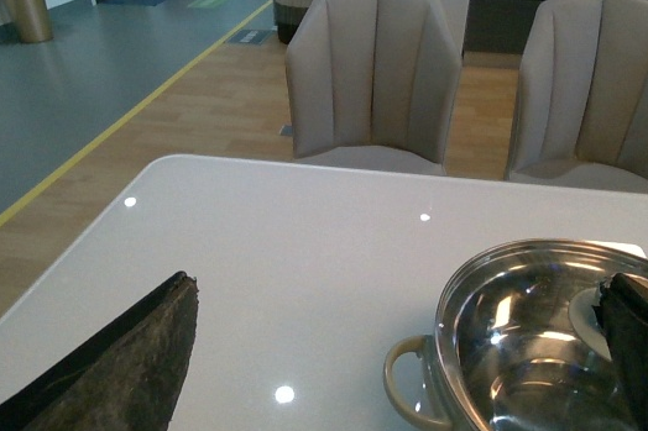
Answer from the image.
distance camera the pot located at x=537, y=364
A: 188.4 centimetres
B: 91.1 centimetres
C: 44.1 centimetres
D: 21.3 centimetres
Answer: C
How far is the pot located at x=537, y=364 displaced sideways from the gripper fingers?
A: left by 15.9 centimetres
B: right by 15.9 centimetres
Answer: B
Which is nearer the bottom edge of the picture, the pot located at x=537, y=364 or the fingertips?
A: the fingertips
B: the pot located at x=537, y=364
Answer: B
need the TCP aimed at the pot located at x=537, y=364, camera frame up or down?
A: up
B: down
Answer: B
